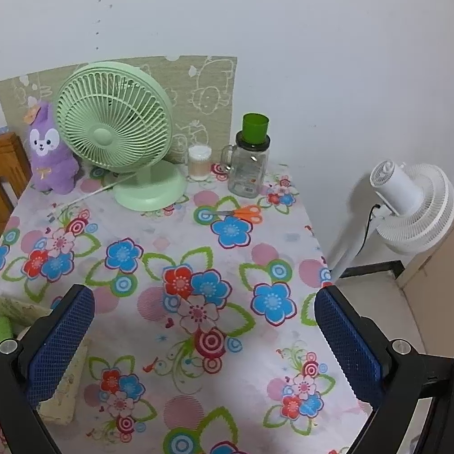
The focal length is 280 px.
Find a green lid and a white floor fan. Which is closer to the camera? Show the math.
Green lid: pixel (254, 128), depth ≈ 51.7 cm
White floor fan: pixel (416, 215), depth ≈ 60.1 cm
Compare the depths: 51.7 < 60.1
Closer to the camera: green lid
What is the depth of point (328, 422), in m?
0.291
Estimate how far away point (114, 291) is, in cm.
45.4
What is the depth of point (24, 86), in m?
0.524
